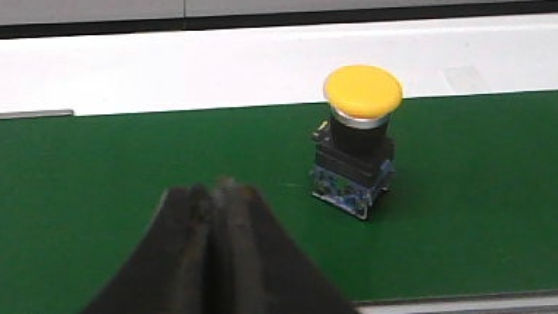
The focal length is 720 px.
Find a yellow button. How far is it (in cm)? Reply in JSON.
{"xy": [360, 90], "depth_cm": 35.6}
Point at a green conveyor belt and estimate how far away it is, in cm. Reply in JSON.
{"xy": [542, 190], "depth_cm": 39.7}
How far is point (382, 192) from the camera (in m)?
0.395
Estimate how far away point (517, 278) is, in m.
0.351
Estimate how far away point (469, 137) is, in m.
0.434
